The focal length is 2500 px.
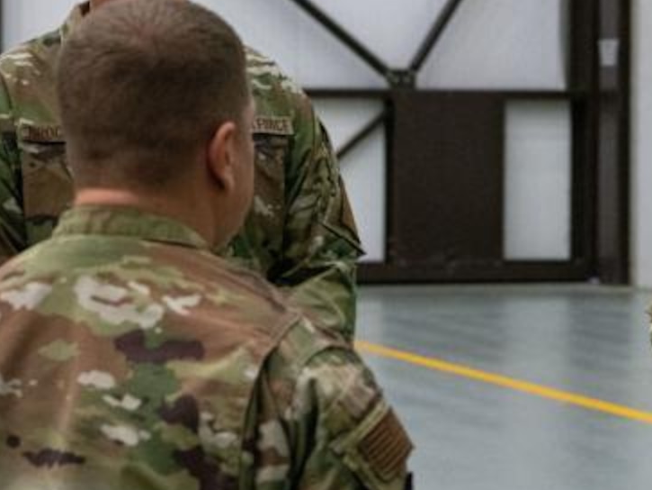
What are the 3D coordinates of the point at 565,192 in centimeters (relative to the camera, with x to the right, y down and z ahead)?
(190, -42, 1977)

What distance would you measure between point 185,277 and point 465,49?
54.7ft

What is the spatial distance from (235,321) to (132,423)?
0.16m

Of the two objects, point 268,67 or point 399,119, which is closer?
point 268,67

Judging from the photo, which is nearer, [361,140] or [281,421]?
[281,421]

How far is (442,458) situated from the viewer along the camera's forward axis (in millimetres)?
11031

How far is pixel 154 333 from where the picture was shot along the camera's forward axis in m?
2.81

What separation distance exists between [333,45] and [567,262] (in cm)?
257

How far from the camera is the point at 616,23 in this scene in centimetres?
1926

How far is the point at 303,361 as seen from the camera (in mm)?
2795

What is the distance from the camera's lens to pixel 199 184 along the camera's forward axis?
294 cm

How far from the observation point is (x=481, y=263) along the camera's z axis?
19.5m

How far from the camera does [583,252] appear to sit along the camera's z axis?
64.6 feet

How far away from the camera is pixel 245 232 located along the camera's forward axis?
4.34 metres

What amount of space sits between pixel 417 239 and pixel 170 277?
16.5m

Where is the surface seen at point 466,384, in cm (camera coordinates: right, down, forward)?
(76, 75, 1348)

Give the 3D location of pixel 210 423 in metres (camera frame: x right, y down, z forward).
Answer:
(-0.13, 0.20, 2.76)

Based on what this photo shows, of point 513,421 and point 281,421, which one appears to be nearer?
point 281,421

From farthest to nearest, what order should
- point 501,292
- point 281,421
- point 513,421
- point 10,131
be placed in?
1. point 501,292
2. point 513,421
3. point 10,131
4. point 281,421

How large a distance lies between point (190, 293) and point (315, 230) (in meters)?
1.54

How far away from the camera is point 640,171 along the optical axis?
62.7ft

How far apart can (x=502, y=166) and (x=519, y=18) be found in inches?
46.5

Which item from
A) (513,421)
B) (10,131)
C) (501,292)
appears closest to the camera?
(10,131)
